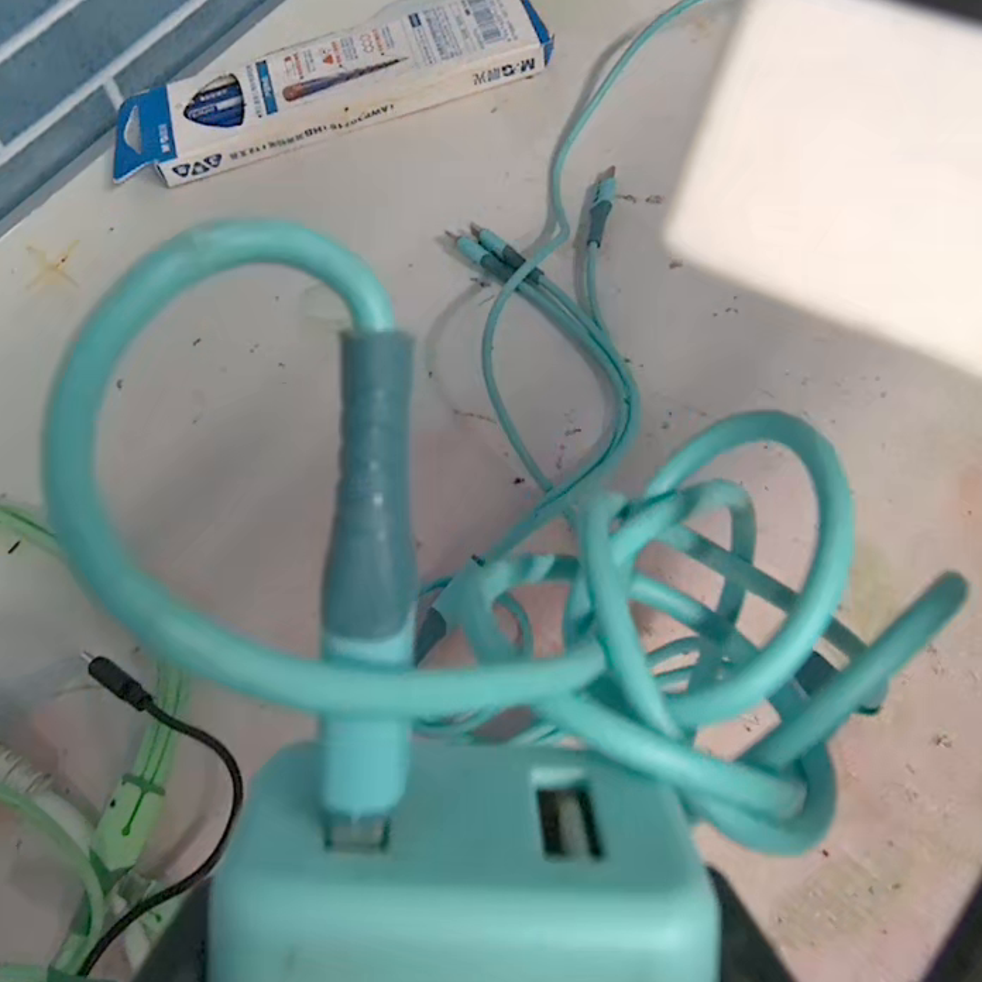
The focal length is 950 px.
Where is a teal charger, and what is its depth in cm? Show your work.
Location: (471, 975)
Edge pixels: (210, 936), (718, 936)
Size in pixels = 718 - 210 = 508 px
Actual size ~ 3.9 cm
Depth = focal length * actual size / size in pixels = 950 * 3.9 / 508 = 7.3 cm
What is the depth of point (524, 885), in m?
0.073
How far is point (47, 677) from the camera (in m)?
0.327
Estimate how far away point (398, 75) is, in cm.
43.0
